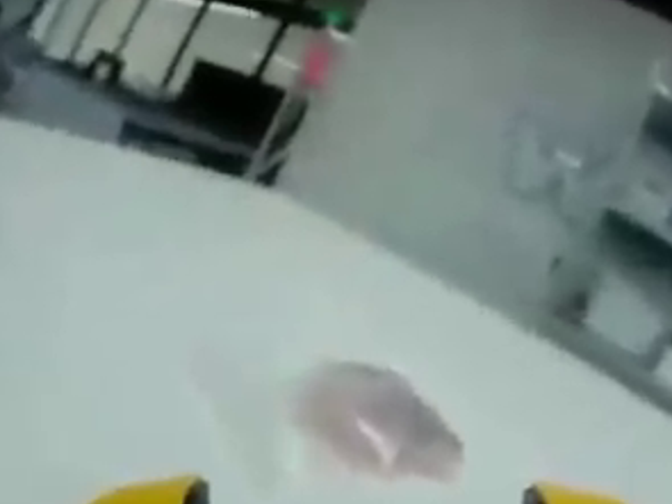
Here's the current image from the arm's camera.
Next: depth of point (556, 165) minus depth of point (108, 402).
7.2 feet.

Give the depth of point (613, 80) relative to the camera.
7.4 feet.

Can you tell me which is farther away, point (654, 176) or point (297, 119)?
Point (297, 119).

Tell me the distance from the camera to point (459, 69).
8.3 feet.

From this vantage point, how far off is point (552, 58)?
7.8 feet.

Distance, point (297, 119) to point (613, 80)?
6.0 feet.

